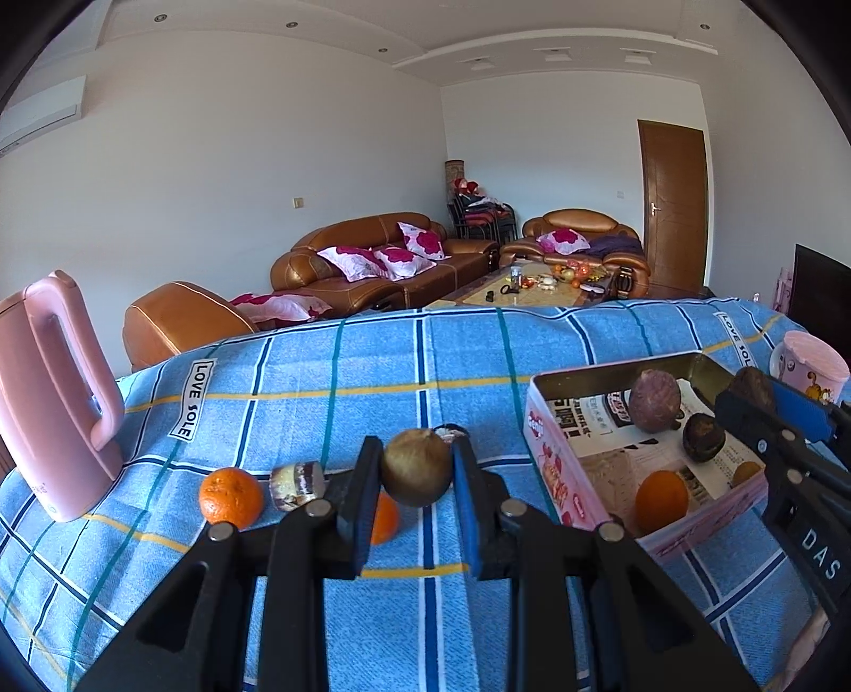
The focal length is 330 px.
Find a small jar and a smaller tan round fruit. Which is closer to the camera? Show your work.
Small jar: at (297, 486), depth ~ 18.2 cm
Smaller tan round fruit: at (416, 467), depth ~ 10.3 cm
Comparison: 10.3 < 18.2
Closer to the camera: smaller tan round fruit
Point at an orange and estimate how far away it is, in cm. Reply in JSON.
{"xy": [661, 502], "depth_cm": 13.1}
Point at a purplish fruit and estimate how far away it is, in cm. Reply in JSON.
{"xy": [655, 401], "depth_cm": 19.2}
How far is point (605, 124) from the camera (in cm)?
263.6
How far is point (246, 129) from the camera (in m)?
1.736
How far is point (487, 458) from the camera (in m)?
0.225
